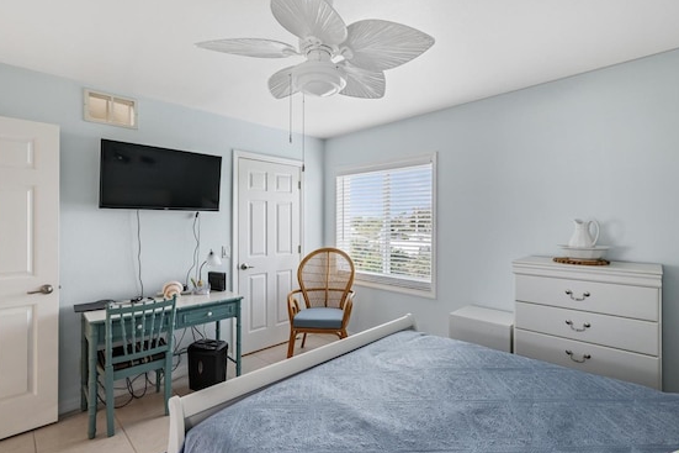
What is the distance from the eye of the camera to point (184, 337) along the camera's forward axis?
3.30 m

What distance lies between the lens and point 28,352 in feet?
8.09

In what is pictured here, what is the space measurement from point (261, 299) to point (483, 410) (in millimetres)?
2924

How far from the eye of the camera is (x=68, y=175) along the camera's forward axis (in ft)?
8.98

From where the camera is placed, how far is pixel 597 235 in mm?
2331

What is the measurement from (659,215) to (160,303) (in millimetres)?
3477

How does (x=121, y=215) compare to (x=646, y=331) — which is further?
(x=121, y=215)

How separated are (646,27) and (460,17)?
1092 mm

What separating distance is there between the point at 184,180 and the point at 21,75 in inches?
48.6

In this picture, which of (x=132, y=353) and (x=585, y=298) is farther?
(x=132, y=353)

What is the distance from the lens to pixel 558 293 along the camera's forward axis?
2.17 m

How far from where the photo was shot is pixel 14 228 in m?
2.42

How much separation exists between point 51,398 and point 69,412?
25 cm

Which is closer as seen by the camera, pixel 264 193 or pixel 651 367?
pixel 651 367

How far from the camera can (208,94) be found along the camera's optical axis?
2988mm

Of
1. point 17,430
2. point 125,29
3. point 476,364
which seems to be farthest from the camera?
point 17,430

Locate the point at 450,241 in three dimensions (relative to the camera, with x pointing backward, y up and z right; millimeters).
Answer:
(-3214, -144, 1079)

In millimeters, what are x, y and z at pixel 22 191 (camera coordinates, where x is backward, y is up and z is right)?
(-2442, 233, -2139)

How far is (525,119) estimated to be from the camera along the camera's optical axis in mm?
2709

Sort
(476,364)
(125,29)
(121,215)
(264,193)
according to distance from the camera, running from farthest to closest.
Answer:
1. (264,193)
2. (121,215)
3. (125,29)
4. (476,364)

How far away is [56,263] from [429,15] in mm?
2966

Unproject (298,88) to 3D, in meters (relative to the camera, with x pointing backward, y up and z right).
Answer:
(-1.70, 0.69, -0.20)

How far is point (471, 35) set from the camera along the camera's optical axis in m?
1.96
